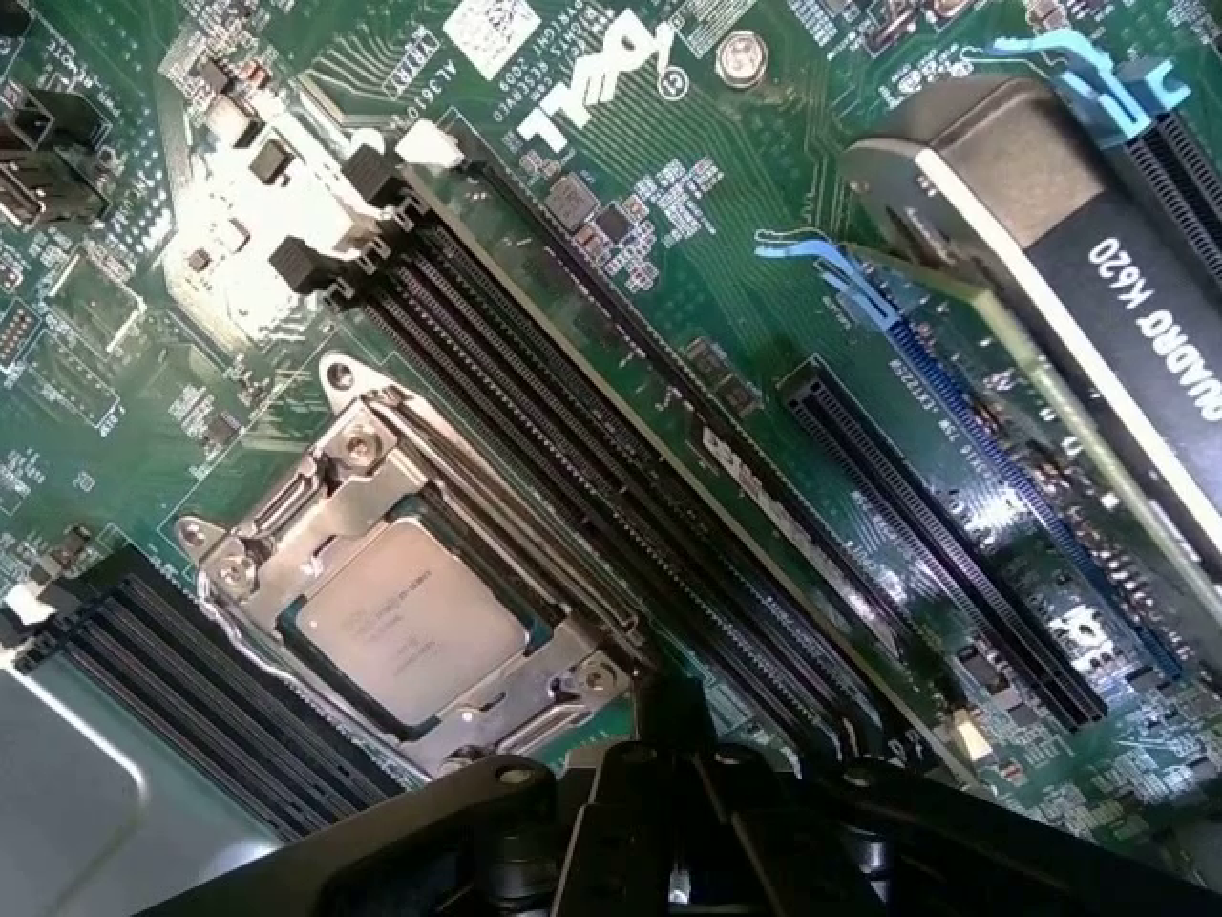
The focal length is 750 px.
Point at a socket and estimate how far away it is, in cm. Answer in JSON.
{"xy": [411, 608], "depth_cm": 16.0}
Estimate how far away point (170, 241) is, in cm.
14.7
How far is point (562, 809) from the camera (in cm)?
10.2
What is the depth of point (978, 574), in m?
0.138
